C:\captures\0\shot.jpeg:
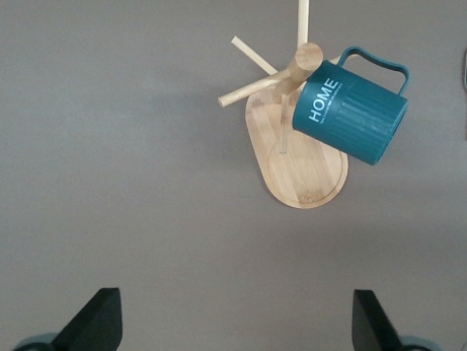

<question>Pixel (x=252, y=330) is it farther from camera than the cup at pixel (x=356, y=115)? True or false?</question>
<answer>True</answer>
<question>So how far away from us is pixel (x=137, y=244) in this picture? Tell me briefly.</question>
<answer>It's 25.3 inches away.</answer>
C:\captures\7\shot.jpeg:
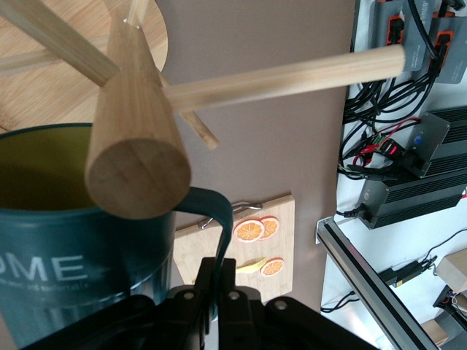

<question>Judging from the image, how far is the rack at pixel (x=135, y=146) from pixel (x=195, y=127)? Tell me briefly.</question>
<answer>approx 5.9 inches</answer>
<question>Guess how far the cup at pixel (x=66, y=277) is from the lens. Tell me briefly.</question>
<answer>3.7 inches, roughly.</answer>
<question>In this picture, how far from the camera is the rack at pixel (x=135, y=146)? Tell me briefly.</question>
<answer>The depth is 2.4 inches.</answer>
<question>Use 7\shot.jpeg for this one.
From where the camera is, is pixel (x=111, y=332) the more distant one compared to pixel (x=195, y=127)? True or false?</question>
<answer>False</answer>
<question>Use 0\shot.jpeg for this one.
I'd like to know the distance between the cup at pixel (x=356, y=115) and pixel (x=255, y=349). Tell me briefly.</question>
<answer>About 18.0 inches apart.</answer>
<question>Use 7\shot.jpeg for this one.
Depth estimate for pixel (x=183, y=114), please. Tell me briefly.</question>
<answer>It's roughly 8.0 inches from the lens.</answer>
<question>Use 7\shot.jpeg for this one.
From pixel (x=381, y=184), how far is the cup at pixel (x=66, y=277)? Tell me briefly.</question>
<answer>Best guess: 22.2 inches.</answer>
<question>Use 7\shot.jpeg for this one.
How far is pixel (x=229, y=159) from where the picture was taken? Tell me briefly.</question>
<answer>Somewhere near 17.1 inches.</answer>
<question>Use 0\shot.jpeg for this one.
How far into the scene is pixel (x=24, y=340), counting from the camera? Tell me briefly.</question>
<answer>Approximately 25.9 inches.</answer>
